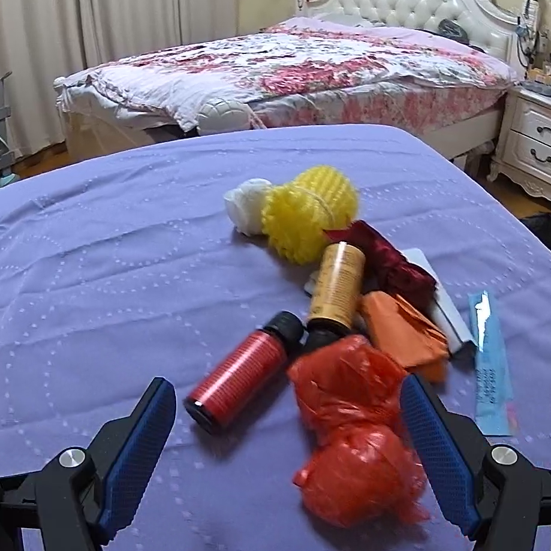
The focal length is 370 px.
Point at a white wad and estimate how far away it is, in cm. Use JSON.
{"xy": [246, 201], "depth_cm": 25.0}
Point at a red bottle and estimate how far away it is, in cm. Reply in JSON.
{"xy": [243, 372], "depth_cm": 16.1}
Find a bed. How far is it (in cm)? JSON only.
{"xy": [312, 66], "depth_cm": 81.3}
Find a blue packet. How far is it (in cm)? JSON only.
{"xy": [492, 366], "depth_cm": 17.2}
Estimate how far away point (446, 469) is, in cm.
7.6
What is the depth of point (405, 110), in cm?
95.2
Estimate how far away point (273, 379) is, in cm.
18.1
